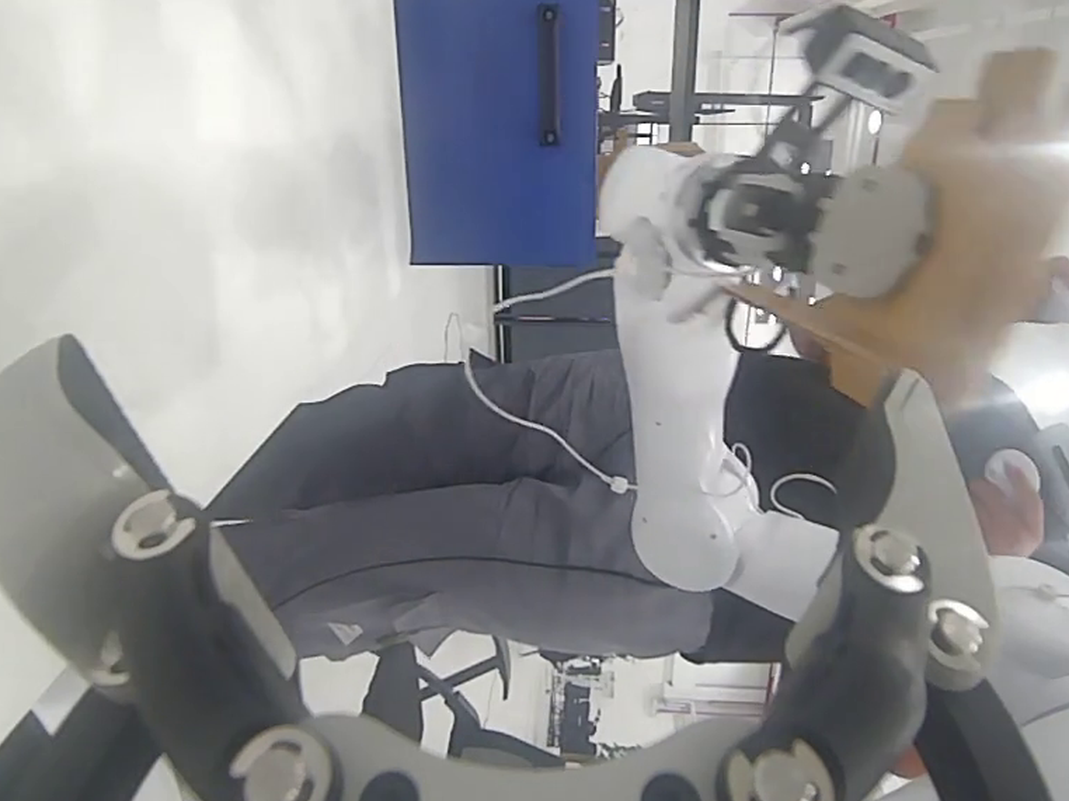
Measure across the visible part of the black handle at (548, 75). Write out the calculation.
Actual size ~ 13.8 cm
Edges: (548, 3), (549, 146)
Size in the image = sqrt((549 - 548)**2 + (146 - 3)**2) = 143 px
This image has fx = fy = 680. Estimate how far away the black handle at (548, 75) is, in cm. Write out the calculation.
Depth = focal length * actual size / size in the image = 680 * 13.8 / 143 = 65.6 cm
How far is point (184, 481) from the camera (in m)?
0.304
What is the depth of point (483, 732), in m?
1.697
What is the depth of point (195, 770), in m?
0.061
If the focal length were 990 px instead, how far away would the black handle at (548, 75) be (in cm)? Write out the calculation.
Depth = focal length * actual size / size in the image = 990 * 13.8 / 143 = 95.5 cm
